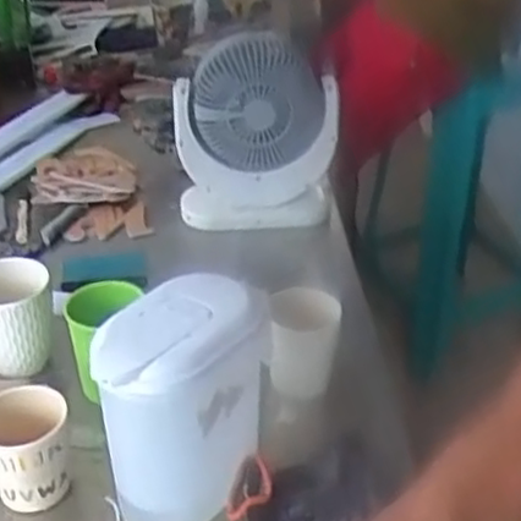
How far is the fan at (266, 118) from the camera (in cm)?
106.3
